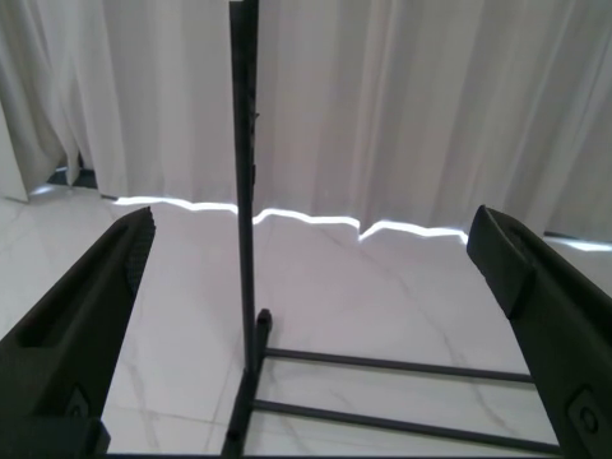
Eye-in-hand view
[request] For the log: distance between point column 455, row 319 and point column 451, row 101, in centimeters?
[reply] I'd say 63.1 centimeters.
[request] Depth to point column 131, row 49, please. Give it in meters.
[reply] The camera is 1.228 meters from point column 131, row 49.
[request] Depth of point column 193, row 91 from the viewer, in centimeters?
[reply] It's about 127.8 centimeters away.
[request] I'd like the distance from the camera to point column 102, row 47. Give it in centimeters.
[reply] Point column 102, row 47 sits about 120.2 centimeters away.
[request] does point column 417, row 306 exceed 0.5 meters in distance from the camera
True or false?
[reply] True.
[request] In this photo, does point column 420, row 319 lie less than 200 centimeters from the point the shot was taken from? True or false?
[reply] True.
